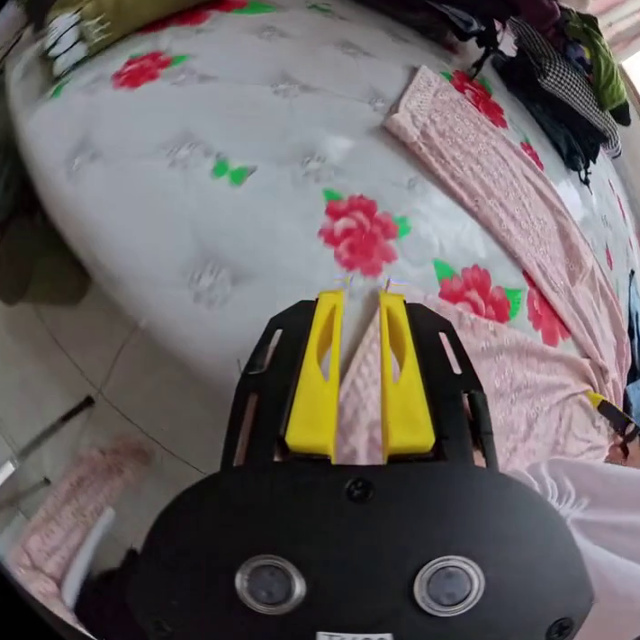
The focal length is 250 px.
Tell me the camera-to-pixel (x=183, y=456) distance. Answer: 18.1 cm
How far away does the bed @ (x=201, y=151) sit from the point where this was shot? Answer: 18.7 cm
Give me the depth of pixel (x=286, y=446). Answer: 6.8 cm
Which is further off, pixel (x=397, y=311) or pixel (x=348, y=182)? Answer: pixel (x=348, y=182)
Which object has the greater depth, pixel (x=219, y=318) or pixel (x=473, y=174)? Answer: pixel (x=473, y=174)
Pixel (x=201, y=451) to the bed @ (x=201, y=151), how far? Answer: 25.4 cm
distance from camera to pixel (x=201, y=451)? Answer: 18.5 cm
